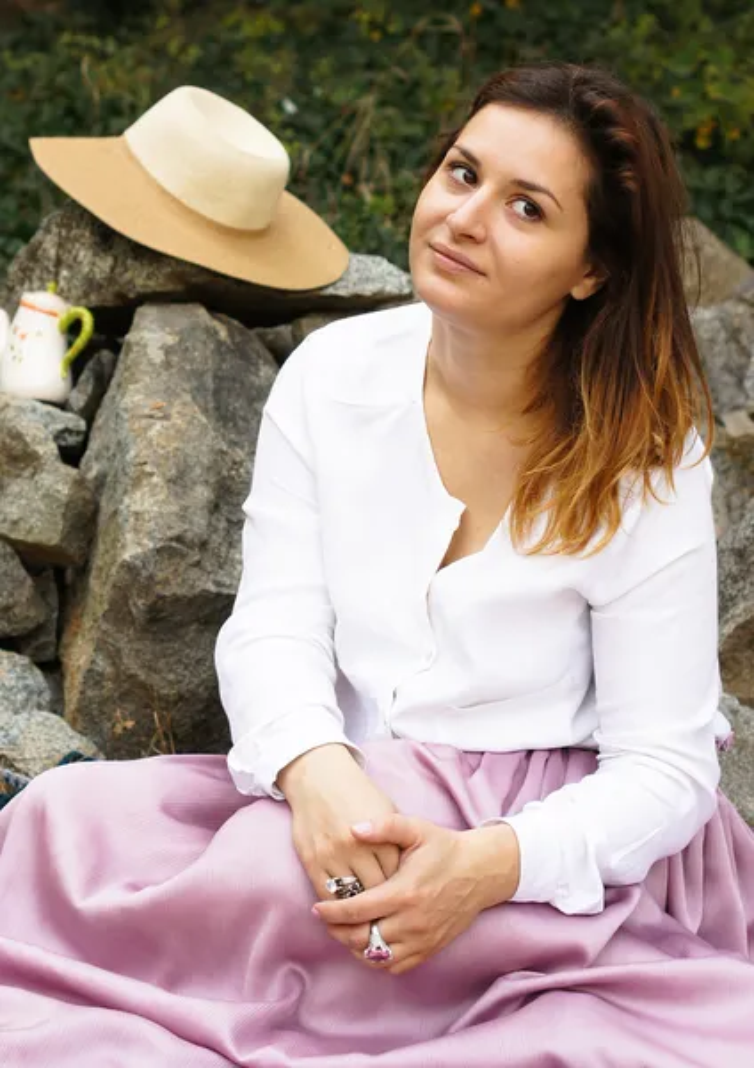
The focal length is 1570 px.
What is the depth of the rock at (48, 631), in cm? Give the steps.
Endpoints: (52, 569), (34, 662)
Real span ≈ 22.2 cm
Apparent span = √((52 - 34)² + (662 - 569)²) = 95 px
Distance = focal length · real span / apparent span = 1570 · 22.2 / 95 = 366.9 cm
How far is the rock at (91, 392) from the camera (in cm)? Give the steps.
Endpoints: (108, 348), (78, 416)
Real span ≈ 18.3 cm
Apparent span = √((108 - 78)² + (416 - 348)²) = 74 px
Distance = focal length · real span / apparent span = 1570 · 18.3 / 74 = 388.3 cm
